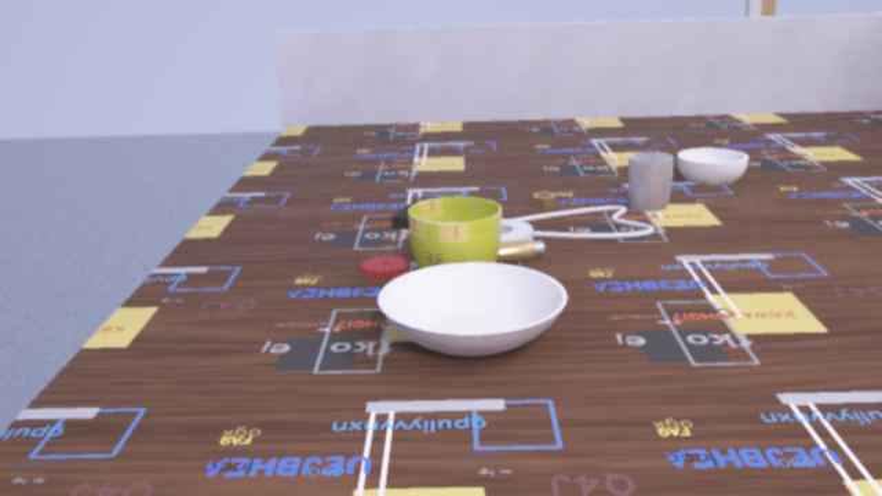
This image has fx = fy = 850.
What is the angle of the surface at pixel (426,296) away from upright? About 46 degrees
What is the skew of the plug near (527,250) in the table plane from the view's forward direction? About 74 degrees
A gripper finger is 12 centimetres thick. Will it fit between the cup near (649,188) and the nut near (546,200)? No
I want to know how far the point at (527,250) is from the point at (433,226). About 12 centimetres
